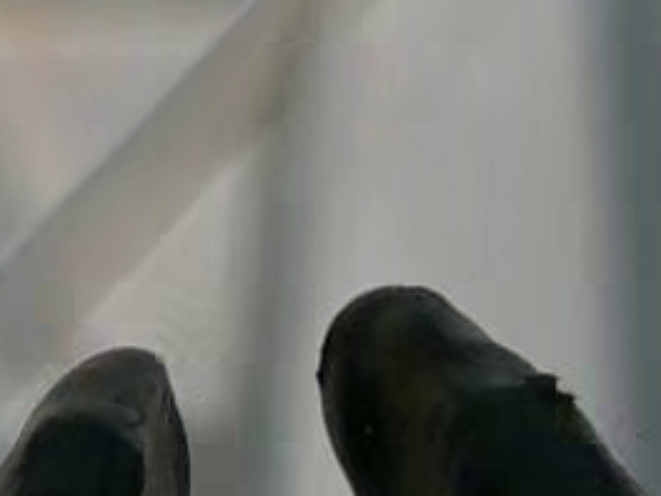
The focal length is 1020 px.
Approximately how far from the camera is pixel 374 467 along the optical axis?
0.090 meters

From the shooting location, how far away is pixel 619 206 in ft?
0.566

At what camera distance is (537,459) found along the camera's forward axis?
7.1 centimetres

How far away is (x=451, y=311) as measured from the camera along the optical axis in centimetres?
9.5

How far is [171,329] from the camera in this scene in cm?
16.3

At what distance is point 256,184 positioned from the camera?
0.585 ft

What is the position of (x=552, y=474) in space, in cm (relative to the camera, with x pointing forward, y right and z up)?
(7.0, 1.4, -1.5)

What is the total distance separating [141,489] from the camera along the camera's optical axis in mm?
71

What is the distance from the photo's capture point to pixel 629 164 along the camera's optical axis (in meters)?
0.176

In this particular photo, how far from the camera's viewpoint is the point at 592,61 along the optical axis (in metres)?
0.187

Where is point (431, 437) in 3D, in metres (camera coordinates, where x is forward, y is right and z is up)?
(0.080, 0.008, -0.014)
